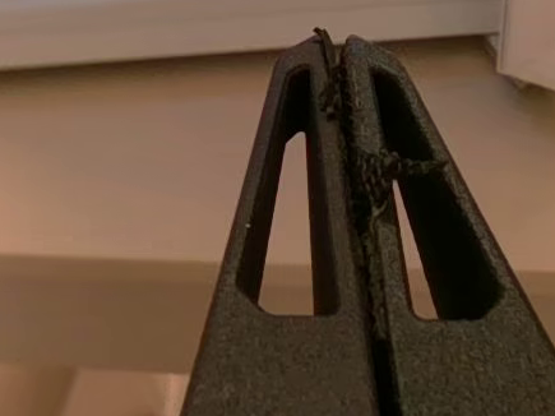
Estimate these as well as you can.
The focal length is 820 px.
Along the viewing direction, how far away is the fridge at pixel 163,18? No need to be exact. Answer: About 430 mm.
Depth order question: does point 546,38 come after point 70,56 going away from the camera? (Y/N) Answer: N.
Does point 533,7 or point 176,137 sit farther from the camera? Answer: Point 176,137.
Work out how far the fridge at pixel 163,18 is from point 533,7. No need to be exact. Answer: About 187 mm.
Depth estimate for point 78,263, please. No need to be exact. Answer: About 371 mm.
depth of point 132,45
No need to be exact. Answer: About 441 mm.
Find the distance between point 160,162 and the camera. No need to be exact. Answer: About 404 mm.
